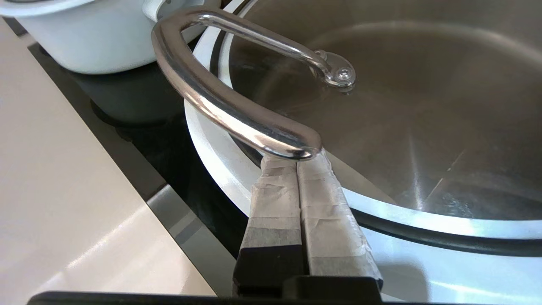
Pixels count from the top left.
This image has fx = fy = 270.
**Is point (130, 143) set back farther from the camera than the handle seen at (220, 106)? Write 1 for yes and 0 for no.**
1

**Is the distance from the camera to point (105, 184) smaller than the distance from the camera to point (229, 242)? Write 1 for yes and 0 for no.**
0

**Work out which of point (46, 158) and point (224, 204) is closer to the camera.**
point (224, 204)

